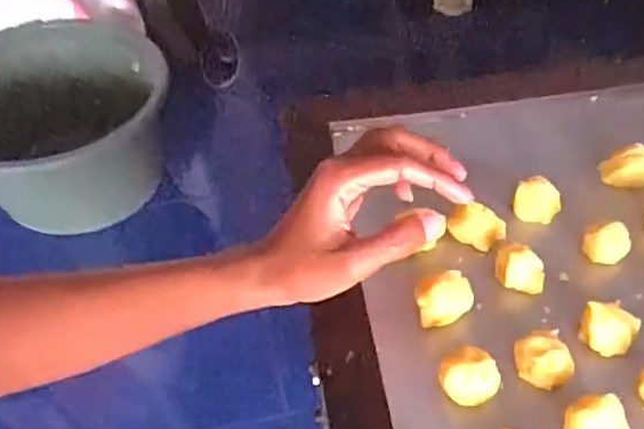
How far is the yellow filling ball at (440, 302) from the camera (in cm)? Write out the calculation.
Endpoints: (416, 305), (473, 291)
Physical size ≈ 3.7 cm
Size in the image = √((473 − 416)² + (305 − 291)²) = 59 px
Focal length ≈ 640 px
Distance from the camera = focal length × physical size / size in the image = 640 × 3.7 / 59 = 40.1 cm
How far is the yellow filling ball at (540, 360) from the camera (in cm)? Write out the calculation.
Endpoints: (514, 362), (574, 362)
Physical size ≈ 3.6 cm
Size in the image = 574 − 514 = 60 px
Distance from the camera = focal length × physical size / size in the image = 640 × 3.6 / 60 = 38.4 cm
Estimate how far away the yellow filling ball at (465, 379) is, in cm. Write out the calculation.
Endpoints: (438, 376), (501, 376)
Physical size ≈ 3.7 cm
Size in the image = 501 − 438 = 63 px
Distance from the camera = focal length × physical size / size in the image = 640 × 3.7 / 63 = 37.6 cm
